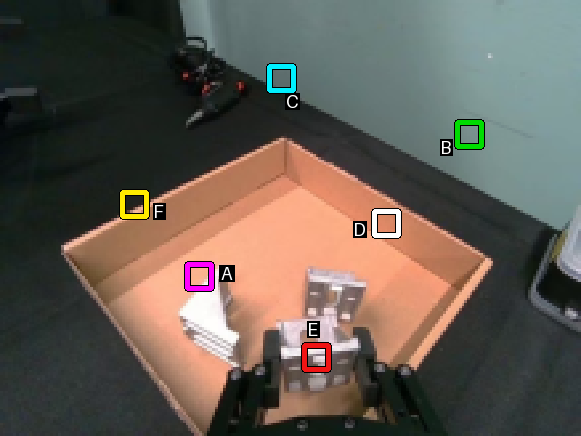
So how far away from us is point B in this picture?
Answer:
0.607 metres
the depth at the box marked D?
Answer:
0.289 metres
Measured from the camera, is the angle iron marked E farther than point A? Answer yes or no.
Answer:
No
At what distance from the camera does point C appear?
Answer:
0.874 metres
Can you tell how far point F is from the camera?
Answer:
0.314 metres
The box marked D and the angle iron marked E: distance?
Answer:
0.167 metres
